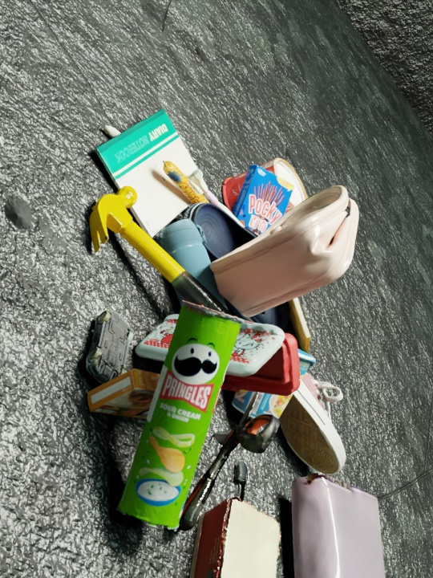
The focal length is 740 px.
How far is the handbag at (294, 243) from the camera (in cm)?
104.8
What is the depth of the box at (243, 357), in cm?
89.1
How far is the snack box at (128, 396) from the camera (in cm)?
86.5
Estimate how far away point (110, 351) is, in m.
0.853
